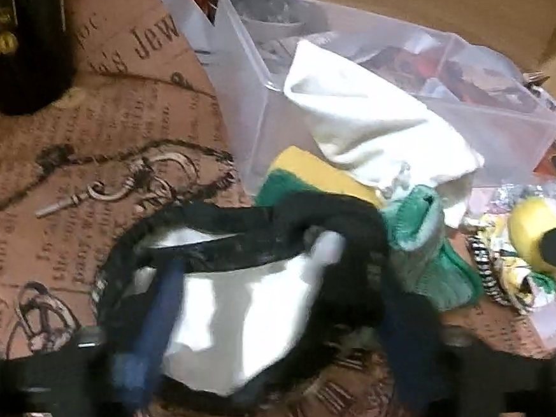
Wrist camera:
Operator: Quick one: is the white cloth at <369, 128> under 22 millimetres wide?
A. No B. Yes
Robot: A. No
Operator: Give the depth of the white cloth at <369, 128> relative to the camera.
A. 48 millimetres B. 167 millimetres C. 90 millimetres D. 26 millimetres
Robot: B. 167 millimetres
